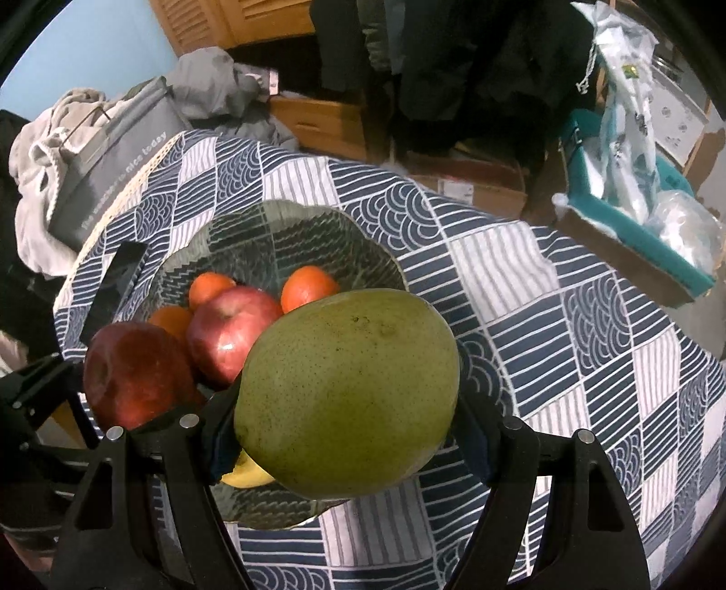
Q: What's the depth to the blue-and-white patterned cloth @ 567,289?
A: Roughly 17.3 cm
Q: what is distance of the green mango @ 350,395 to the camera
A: Roughly 7.5 cm
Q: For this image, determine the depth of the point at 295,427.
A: Roughly 7.3 cm
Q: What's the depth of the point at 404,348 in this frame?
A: Roughly 8.3 cm
